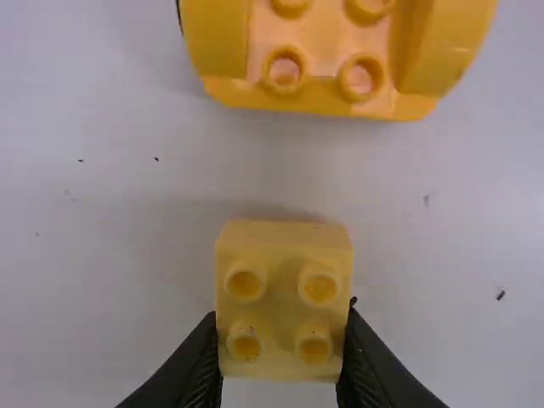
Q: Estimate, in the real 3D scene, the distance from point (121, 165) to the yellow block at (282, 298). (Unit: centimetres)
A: 6.0 cm
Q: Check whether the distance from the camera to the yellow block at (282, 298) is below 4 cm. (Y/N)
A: N
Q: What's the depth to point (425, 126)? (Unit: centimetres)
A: 9.4 cm
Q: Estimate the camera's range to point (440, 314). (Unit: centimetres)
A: 10.9 cm
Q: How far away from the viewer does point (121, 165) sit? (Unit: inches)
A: 3.8 in
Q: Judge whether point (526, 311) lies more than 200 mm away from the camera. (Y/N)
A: N
